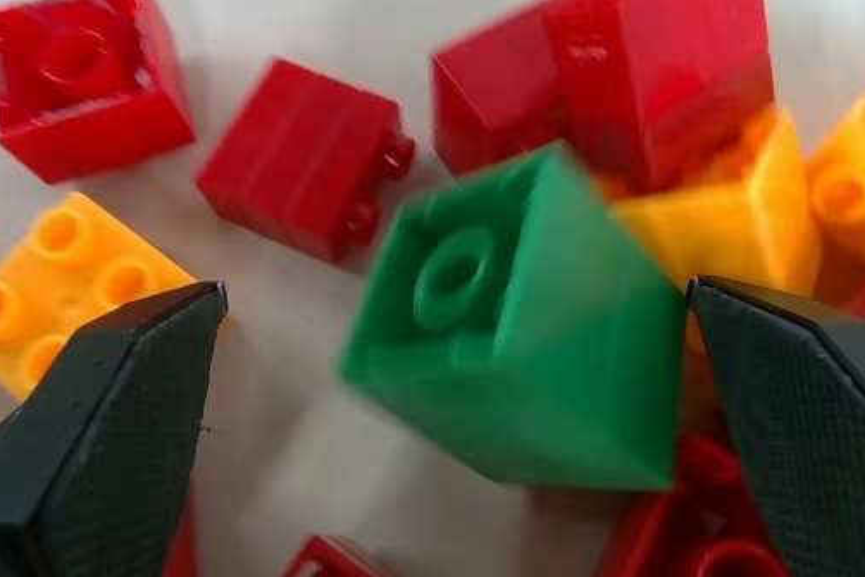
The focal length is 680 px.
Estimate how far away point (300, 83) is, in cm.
13.2
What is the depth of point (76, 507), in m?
0.060
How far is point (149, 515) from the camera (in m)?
0.073
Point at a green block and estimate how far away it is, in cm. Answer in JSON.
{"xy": [514, 316], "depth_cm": 7.8}
